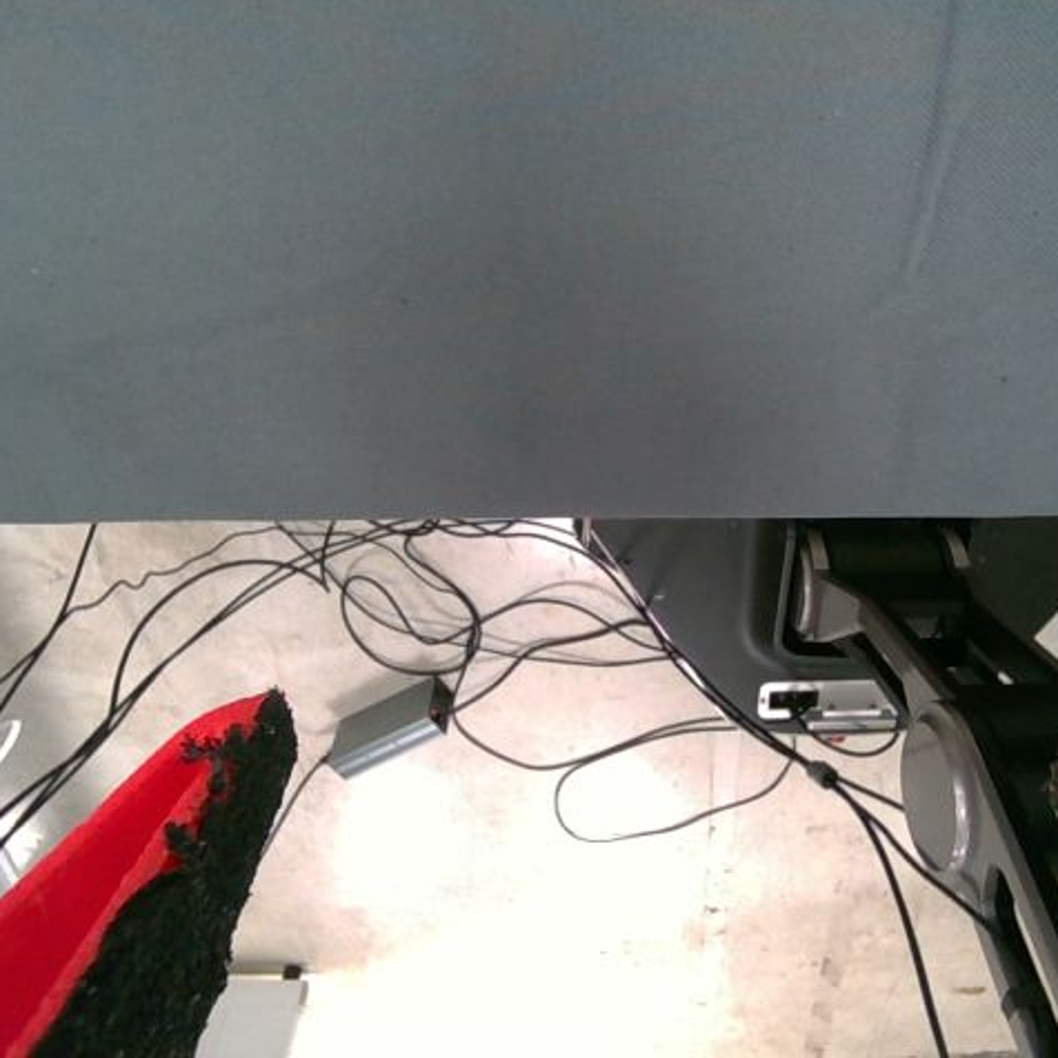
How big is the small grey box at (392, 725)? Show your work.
Real span: about 23.4 cm
Edge pixels: (330, 756), (452, 697)
Span in the image = sqrt((452 - 330)^2 + (756 - 697)^2) = 136 px
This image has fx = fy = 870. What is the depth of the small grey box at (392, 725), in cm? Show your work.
Depth = focal length * real span / span in the image = 870 * 23.4 / 136 = 149.7 cm
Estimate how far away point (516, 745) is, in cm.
157.2
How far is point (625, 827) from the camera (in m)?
1.69
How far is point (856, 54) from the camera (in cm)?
19.1
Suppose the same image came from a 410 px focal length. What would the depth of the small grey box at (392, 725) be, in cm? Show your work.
Depth = focal length * real span / span in the image = 410 * 23.4 / 136 = 70.5 cm
